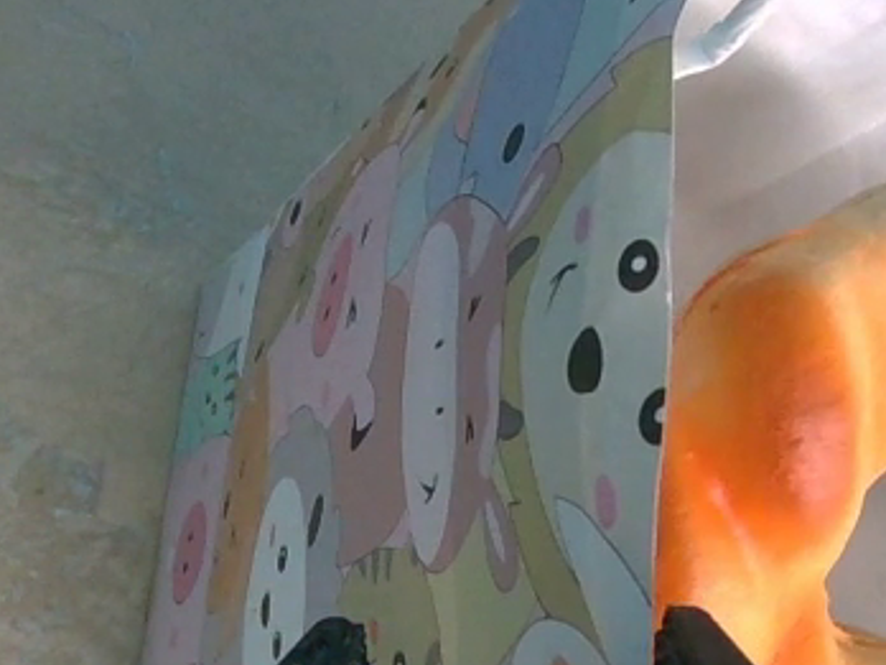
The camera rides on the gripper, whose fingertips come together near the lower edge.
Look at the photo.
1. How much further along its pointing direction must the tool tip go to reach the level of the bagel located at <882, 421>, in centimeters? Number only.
3.3
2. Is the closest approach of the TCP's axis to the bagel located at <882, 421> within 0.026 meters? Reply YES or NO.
NO.
